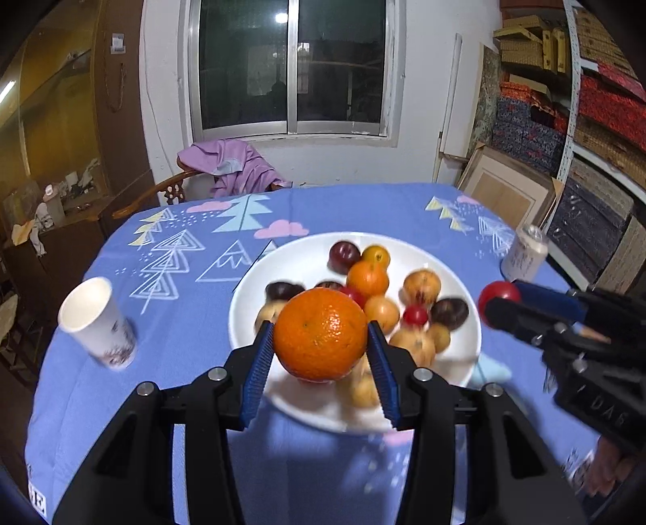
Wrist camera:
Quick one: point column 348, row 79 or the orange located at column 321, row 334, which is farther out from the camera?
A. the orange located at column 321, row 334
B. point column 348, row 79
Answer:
B
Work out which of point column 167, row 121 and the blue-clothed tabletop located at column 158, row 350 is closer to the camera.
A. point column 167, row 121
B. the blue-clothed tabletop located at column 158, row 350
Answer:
B
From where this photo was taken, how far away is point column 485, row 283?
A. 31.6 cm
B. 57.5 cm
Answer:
A
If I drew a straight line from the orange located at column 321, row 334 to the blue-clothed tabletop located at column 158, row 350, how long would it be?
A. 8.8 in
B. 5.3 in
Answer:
A
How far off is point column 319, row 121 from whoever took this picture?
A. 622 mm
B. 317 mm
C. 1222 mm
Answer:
C
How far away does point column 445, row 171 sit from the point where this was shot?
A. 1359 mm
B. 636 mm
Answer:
A
